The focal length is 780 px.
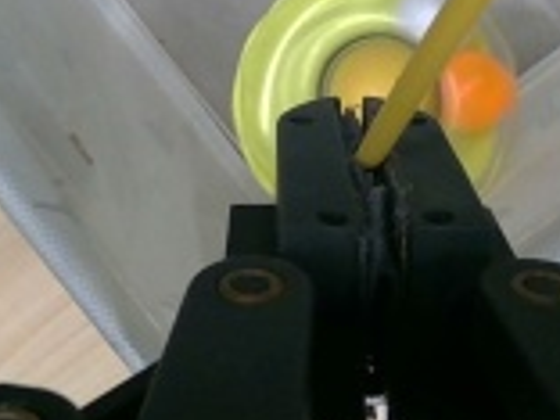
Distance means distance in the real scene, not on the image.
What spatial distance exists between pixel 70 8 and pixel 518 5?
0.189 m

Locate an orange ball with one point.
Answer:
(479,91)

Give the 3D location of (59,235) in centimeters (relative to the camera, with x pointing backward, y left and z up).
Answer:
(-17.1, 4.8, -0.5)

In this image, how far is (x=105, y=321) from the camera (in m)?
0.170

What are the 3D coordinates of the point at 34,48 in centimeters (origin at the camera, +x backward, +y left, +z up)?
(-23.6, 7.5, 5.0)

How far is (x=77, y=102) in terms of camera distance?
0.782ft

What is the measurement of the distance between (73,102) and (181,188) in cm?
5.3

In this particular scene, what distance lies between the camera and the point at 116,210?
210 mm

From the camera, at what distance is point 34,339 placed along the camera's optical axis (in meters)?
0.395

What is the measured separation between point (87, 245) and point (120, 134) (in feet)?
0.273

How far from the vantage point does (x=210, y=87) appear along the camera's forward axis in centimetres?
35.4

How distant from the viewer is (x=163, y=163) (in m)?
0.276

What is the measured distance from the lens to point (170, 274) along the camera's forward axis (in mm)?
213

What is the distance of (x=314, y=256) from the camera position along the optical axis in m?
0.087
